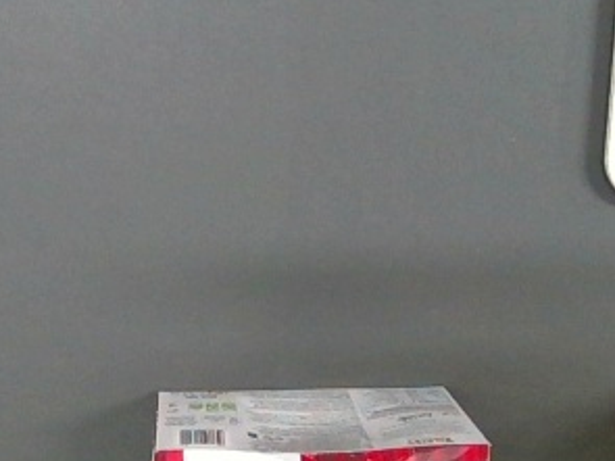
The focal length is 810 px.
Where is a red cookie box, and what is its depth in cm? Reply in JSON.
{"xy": [322, 449], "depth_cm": 51.3}
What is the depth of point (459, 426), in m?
0.531
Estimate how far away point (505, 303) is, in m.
0.588
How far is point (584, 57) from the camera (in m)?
0.546
